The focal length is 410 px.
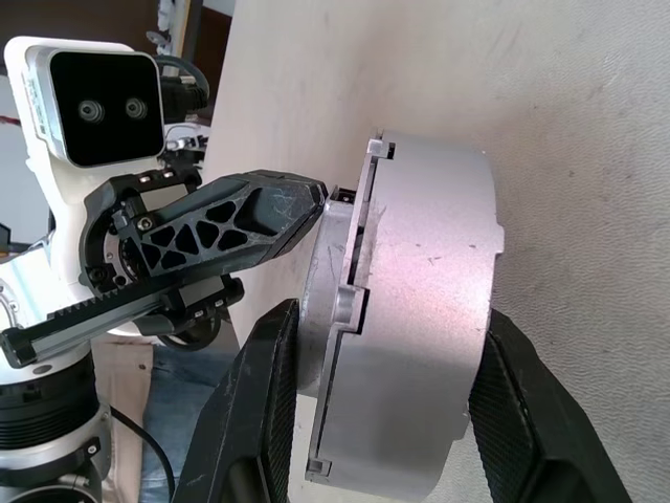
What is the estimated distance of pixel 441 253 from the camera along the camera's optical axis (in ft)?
0.249

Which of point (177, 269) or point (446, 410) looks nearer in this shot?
point (446, 410)

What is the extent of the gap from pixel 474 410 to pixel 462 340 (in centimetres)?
1.8

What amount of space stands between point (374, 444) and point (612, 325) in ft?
0.230

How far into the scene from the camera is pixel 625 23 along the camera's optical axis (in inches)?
4.34

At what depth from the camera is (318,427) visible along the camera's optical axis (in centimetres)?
8.0

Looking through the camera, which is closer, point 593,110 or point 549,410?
point 549,410

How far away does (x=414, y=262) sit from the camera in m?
0.075

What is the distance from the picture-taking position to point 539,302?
0.396 ft

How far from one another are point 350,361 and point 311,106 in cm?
25.5

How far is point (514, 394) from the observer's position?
6.7 cm

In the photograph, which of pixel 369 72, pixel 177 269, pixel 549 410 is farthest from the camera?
pixel 369 72

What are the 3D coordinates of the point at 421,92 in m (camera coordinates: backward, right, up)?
(-0.186, 0.042, 0.072)

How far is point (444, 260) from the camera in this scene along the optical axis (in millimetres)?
75

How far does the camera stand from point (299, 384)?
89mm

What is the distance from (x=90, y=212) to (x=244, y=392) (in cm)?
10.5

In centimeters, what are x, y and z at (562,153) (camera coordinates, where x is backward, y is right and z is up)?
(-12.1, 6.9, 2.9)
